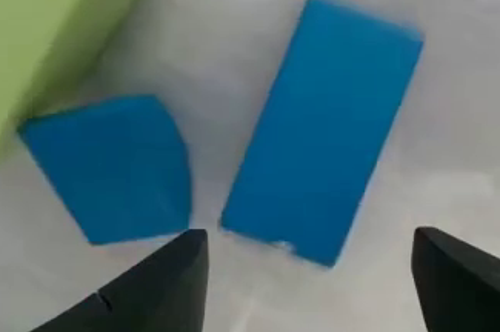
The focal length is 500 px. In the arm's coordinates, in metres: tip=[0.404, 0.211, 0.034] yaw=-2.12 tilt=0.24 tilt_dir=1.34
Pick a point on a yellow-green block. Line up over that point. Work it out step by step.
Yellow-green block: at (2, 28)
Going straight down, the gripper lands at: (330, 226)
Error right in the image ≈ -0.072 m
Error up in the image ≈ 0.046 m
Image right, in the arm's axes = (cos(yaw), sin(yaw)) = (cos(-2.12), sin(-2.12)) = (-0.522, -0.853)
Image up, in the arm's axes = (-sin(yaw), cos(yaw)) = (0.853, -0.522)
Move = error right × image right + error up × image up = -0.072 × (-0.522, -0.853) + 0.046 × (0.853, -0.522) = (0.077, 0.037) m
New position = tip + move = (0.404, 0.211) + (0.077, 0.037) = (0.481, 0.248) m
Distance to move = √(0.077² + 0.037²) = 0.085 m
Lined up before the move (within 0.02 m)? 0.085 ≥ 0.02, so no
